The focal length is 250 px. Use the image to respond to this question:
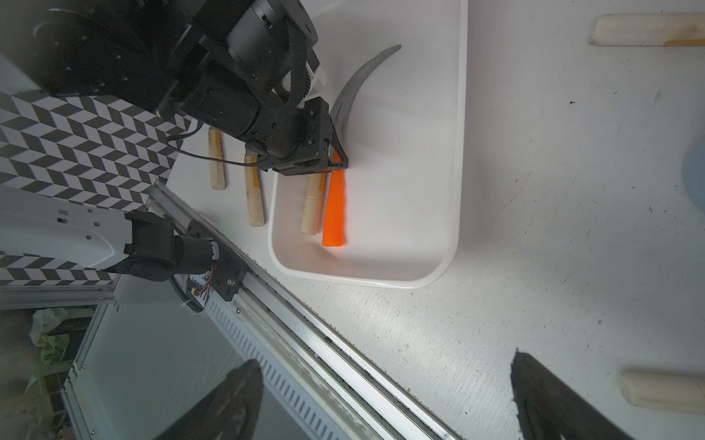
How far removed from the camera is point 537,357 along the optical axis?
239 mm

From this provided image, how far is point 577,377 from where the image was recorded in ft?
0.736

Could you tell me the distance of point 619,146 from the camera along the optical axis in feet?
0.777

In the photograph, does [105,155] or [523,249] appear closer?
[523,249]

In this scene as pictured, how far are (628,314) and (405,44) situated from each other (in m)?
0.388

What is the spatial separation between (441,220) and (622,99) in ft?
0.660

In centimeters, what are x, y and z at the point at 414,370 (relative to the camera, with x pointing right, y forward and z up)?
(5.7, 28.5, -15.3)

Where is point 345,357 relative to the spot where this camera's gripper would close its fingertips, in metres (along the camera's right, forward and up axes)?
(-0.031, 0.233, -0.109)

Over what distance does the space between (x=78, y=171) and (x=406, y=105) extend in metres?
0.667

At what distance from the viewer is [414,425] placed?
276 mm

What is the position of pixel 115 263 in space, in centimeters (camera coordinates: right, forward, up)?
(-32.2, 31.6, -4.3)

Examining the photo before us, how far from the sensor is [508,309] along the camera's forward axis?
0.839 feet

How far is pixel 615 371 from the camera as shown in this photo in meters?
0.215

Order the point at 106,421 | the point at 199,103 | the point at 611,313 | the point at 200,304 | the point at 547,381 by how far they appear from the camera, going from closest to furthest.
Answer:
the point at 547,381 < the point at 199,103 < the point at 611,313 < the point at 200,304 < the point at 106,421

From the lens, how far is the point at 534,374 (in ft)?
0.256

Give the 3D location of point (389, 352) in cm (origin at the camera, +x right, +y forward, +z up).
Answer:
(2.9, 30.1, -14.1)

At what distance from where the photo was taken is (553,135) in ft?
0.860

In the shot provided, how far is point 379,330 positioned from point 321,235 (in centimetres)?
14.8

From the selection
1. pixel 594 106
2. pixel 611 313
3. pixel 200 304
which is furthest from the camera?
pixel 200 304

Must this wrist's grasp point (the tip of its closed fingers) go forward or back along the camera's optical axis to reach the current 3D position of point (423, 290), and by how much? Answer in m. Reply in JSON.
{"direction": "forward", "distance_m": 0.199}

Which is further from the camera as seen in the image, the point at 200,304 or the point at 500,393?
the point at 200,304

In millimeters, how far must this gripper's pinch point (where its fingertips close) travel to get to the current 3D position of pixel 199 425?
57

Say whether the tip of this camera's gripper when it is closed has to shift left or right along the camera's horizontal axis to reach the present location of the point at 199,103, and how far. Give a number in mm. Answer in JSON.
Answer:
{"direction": "left", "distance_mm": 135}

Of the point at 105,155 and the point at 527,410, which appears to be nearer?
the point at 527,410

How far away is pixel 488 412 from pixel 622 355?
0.417 feet

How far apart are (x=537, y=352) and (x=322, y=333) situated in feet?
0.834

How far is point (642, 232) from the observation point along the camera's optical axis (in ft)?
0.725
